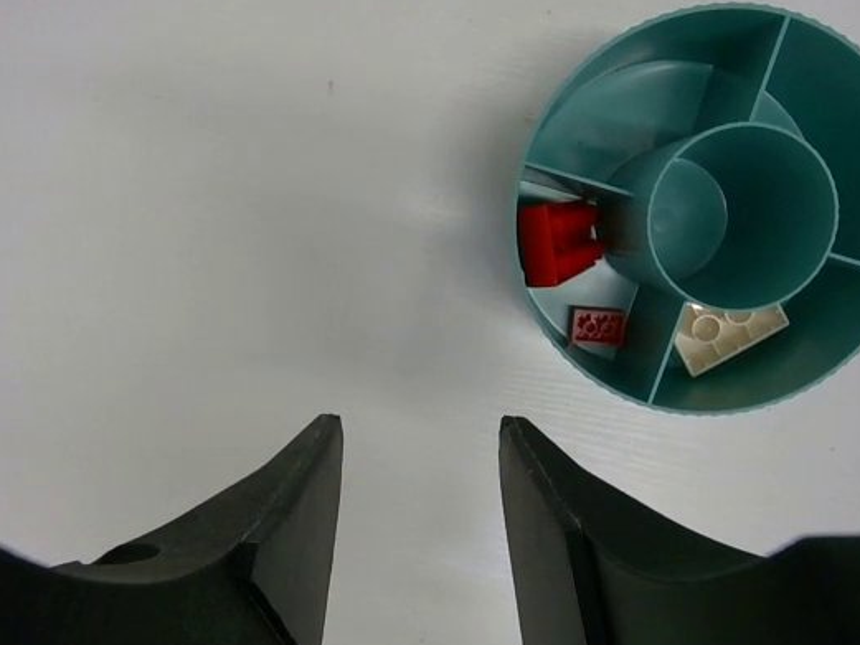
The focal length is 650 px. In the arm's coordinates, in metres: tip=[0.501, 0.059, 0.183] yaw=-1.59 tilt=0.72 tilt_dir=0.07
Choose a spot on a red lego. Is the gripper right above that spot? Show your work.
Red lego: pixel (560, 248)
Spot straight below the gripper: (450, 322)
Error right in the picture ≈ 0.046 m
Error up in the picture ≈ 0.040 m
Picture right, in the arm's axes = (cos(yaw), sin(yaw)) = (cos(-1.59), sin(-1.59)) = (-0.019, -1.000)
Picture up, in the arm's axes = (-sin(yaw), cos(yaw)) = (1.000, -0.019)
Move = error right × picture right + error up × picture up = 0.046 × (-0.019, -1.000) + 0.040 × (1.000, -0.019) = (0.039, -0.047) m
New position = tip + move = (0.501, 0.059) + (0.039, -0.047) = (0.540, 0.012) m
Length of the move = √(0.039² + (-0.047)²) = 0.061 m
Lined up (within 0.02 m)? 0.061 ≥ 0.02, so no
